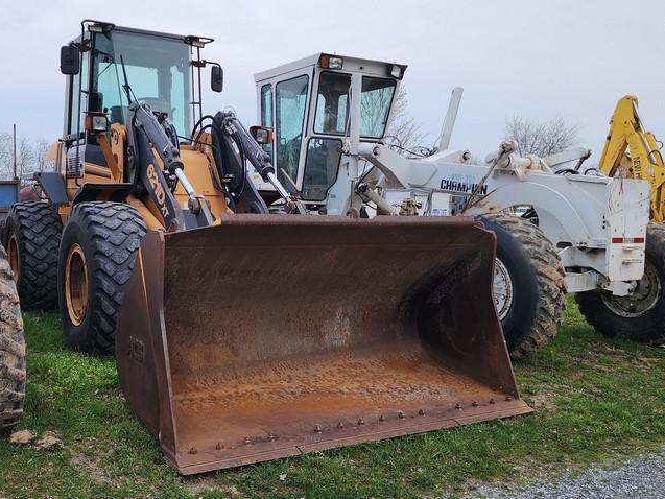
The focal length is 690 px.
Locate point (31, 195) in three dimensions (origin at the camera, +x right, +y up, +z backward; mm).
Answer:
(-3573, 642, -7955)

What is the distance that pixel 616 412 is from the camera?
4.28 meters

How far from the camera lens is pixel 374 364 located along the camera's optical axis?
4.30 metres

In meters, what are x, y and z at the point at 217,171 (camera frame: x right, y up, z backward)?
(-0.97, 0.66, -5.79)

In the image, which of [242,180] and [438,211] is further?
[438,211]

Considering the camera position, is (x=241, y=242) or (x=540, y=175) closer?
(x=241, y=242)

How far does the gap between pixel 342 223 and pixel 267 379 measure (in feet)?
3.23

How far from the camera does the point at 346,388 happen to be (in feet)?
13.0

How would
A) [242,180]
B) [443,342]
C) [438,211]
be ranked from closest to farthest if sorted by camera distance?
[443,342]
[242,180]
[438,211]

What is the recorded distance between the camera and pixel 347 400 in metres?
3.83

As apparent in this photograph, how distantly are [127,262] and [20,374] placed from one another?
5.52 ft

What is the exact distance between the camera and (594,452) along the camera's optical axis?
12.1ft

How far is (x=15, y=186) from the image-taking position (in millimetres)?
14963

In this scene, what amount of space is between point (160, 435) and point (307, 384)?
1.01 meters

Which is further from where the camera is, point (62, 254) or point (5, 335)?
point (62, 254)

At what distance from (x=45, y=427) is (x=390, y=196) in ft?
18.6

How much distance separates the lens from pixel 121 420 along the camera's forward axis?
360 centimetres

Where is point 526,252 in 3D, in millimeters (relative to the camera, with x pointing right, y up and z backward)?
(1330, -18, -4956)

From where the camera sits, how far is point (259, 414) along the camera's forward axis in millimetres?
3521

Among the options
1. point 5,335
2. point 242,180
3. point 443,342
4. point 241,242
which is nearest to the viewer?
point 5,335

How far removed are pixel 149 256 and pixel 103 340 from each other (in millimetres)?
1581

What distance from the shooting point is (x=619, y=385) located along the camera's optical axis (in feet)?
16.1

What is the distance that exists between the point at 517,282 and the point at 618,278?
46.1 inches
